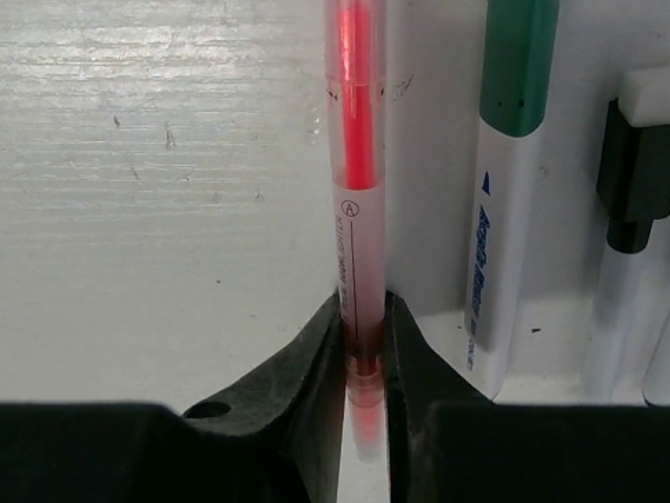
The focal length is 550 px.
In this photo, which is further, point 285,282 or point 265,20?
point 285,282

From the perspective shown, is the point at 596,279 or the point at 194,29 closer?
the point at 194,29

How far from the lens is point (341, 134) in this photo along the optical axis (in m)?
0.093

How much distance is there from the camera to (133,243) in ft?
0.457

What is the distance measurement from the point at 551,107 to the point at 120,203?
3.87 inches

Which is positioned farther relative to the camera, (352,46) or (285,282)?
(285,282)

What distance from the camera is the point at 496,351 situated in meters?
0.141

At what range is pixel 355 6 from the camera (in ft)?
0.270

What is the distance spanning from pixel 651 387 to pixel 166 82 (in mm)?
155

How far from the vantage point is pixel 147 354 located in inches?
6.68

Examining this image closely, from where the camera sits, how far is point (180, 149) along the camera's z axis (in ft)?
0.392

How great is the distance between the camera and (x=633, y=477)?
30mm

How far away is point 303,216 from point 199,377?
0.076 metres

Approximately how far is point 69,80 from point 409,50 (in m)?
0.067

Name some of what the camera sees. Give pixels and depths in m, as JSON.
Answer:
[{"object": "black caps", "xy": [643, 160], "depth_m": 0.099}, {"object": "green cap", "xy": [524, 44], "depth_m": 0.089}, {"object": "fatter white pen", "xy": [502, 259], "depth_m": 0.120}, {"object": "red pen", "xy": [354, 122], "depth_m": 0.090}]

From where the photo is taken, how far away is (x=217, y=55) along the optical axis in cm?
10.4

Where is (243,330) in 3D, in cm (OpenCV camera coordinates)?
(-2.6, 2.3, 15.8)

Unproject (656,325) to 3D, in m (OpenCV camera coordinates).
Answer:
(0.089, 0.020, 0.142)
